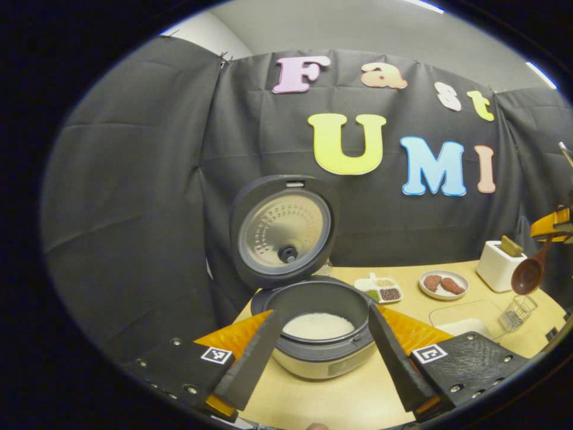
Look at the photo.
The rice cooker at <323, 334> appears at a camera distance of 0.35 meters.
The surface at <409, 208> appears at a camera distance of 0.76 meters.
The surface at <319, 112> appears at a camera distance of 0.78 meters.
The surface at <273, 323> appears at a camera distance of 0.13 meters.
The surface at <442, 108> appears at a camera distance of 0.61 meters.
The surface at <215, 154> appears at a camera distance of 0.89 meters.
